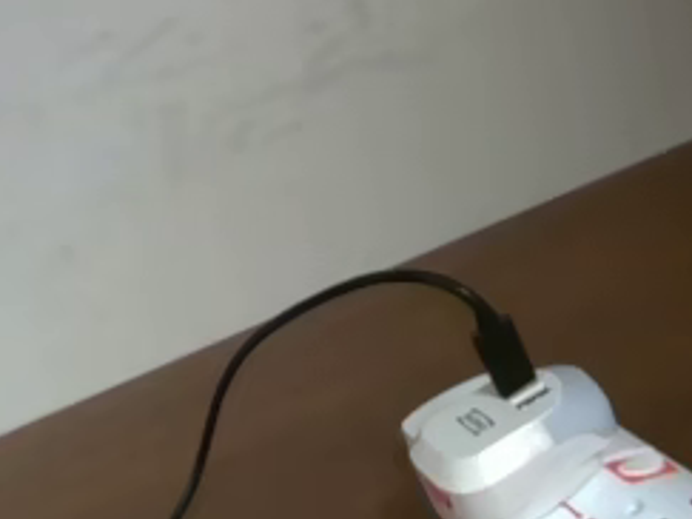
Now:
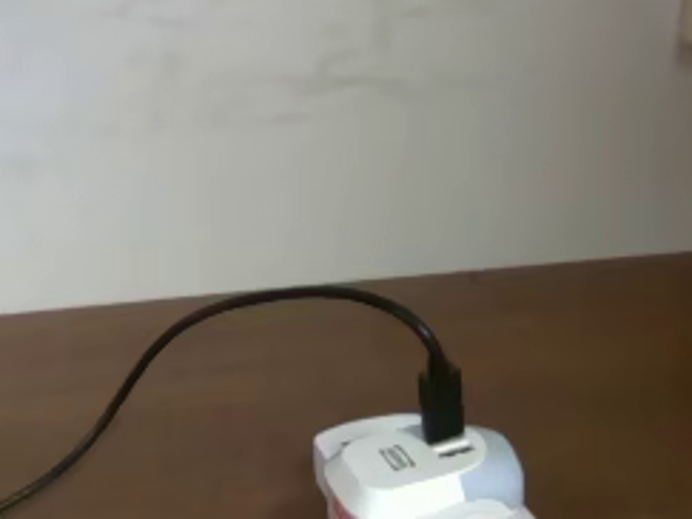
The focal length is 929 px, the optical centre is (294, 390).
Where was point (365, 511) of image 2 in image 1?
[457, 483]
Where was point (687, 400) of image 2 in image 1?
out of view
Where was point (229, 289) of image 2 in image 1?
[292, 305]
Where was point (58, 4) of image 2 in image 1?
[50, 94]
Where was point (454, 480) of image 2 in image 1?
[537, 427]
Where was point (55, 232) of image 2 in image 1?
[115, 304]
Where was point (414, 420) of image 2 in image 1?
[485, 379]
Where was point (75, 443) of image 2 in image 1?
[183, 496]
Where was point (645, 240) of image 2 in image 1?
out of view
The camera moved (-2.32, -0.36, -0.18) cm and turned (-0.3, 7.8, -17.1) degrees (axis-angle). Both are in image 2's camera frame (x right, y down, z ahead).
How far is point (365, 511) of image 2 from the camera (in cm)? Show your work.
In image 1: (457, 483)
Lens distortion: small
Corrected for the turn = (457, 483) rotated by (0.3, -7.8, 17.1) degrees = (297, 502)
Shift in x = 297 − 365 = -68 px
Pixels from centre = 297 − 294 = 3 px
Depth = (focal length × move right − pixels from centre × move ahead) / shift = (929 × (-2.32) − 3 × (-0.18)) / (-68) = (-2155.28 − (-0.54)) / (-68) = -2154.74 / (-68) = 31.7 cm
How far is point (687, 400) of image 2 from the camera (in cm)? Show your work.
In image 1: out of view, so can't triangulate
Estimated depth ≈ 46.7 cm
